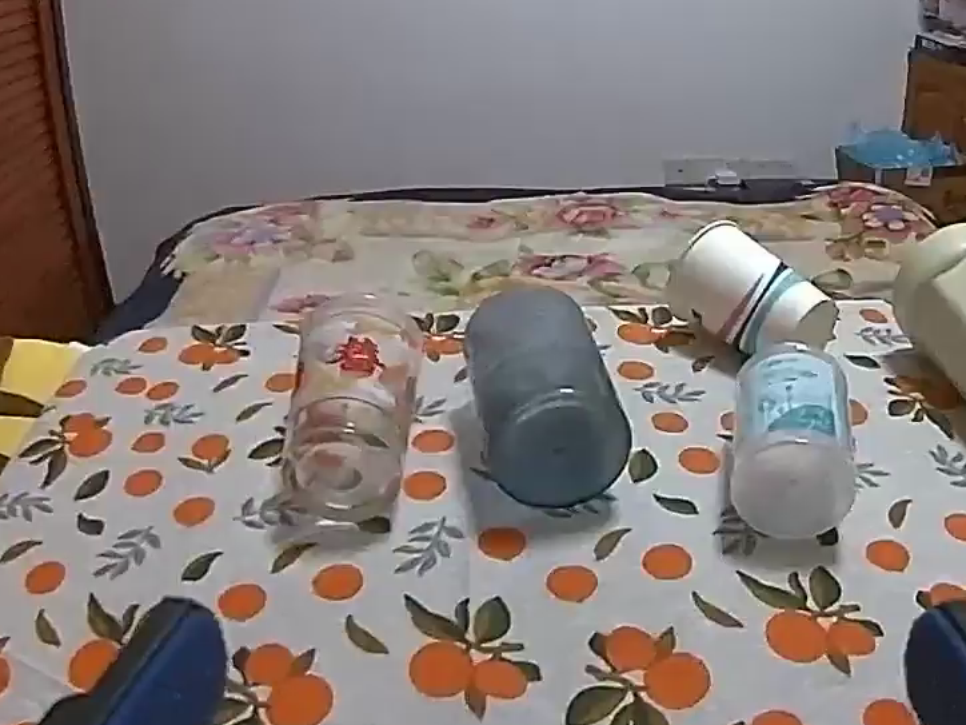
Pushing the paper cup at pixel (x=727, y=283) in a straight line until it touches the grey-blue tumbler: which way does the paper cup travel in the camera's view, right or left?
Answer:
Left.
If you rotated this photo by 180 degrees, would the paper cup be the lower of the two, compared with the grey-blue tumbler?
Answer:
Yes.
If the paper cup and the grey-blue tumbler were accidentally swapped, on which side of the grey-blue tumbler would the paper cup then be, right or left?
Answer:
Left.
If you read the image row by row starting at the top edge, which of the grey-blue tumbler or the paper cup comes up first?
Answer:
The paper cup.
